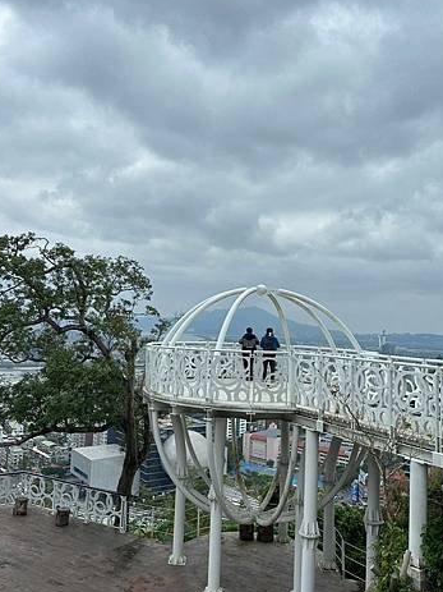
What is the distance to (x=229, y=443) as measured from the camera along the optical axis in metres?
14.5

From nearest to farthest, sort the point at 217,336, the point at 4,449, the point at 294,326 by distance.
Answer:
the point at 217,336, the point at 294,326, the point at 4,449

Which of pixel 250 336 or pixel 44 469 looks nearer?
pixel 250 336

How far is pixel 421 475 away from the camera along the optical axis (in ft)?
20.0

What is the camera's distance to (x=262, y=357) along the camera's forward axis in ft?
31.3

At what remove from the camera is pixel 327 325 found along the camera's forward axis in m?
10.8

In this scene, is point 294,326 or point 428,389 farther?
point 294,326

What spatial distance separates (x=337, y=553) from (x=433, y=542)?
23.3 feet

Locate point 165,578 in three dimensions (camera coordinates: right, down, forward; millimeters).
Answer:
(-1035, 5191, 10398)

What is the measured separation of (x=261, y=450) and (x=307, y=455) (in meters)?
8.12

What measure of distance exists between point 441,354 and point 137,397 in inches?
348

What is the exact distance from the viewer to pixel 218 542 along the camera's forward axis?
1002 centimetres

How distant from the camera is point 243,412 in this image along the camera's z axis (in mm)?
9362

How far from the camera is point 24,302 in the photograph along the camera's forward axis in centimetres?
1464

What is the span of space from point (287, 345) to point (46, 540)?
647 cm

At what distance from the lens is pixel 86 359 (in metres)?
15.0

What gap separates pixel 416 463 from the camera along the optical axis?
20.1ft

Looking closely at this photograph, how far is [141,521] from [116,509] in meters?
0.71

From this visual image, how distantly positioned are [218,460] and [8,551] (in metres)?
4.66

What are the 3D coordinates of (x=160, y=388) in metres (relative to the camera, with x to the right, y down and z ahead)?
(-1.12, 1.68, 10.24)

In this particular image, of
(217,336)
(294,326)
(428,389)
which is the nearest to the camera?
(428,389)

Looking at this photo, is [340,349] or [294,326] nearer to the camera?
[340,349]

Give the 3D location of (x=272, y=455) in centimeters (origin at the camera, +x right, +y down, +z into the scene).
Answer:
(147, 462, 1631)
